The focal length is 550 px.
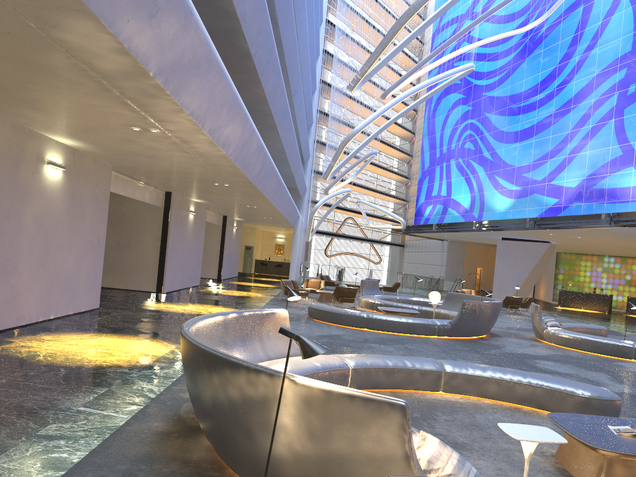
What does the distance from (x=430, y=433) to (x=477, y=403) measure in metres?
1.76

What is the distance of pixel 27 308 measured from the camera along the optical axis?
389 inches

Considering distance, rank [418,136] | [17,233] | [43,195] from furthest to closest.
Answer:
1. [418,136]
2. [43,195]
3. [17,233]

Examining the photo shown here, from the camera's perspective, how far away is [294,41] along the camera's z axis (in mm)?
19301

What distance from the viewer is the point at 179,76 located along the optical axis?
6434mm

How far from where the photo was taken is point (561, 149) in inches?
1131

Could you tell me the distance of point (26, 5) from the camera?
427 centimetres

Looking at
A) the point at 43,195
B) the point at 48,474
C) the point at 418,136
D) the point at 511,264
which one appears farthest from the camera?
the point at 418,136

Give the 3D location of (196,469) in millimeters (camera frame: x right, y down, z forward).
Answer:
(-935, 1637, 4241)

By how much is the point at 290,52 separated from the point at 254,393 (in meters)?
18.0

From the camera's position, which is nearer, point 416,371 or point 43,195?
point 416,371

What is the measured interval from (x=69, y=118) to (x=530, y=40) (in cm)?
3057

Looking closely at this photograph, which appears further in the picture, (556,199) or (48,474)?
(556,199)

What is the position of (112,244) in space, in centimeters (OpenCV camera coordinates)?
(-694, -44, 1857)

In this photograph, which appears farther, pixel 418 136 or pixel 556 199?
pixel 418 136

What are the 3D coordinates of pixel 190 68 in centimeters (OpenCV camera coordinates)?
(-152, -227, 659)

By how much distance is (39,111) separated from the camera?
26.3ft

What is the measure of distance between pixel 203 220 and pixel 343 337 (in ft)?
42.7

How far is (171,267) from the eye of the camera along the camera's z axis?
19.1m

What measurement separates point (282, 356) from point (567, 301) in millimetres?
32679

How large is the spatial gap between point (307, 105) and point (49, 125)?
27826 mm

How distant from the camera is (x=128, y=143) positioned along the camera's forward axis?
999 cm

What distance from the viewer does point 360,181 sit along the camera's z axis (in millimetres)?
53950
